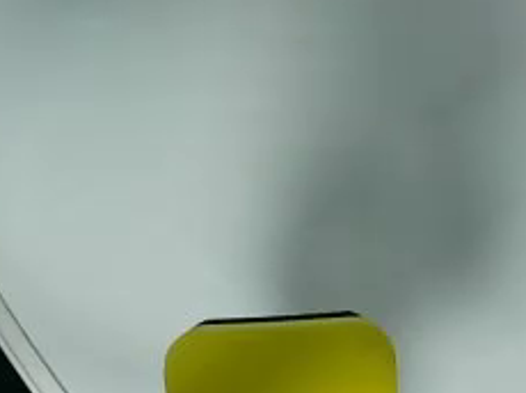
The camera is 8.2 inches above the table.
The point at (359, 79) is 0.0 inches above the table.
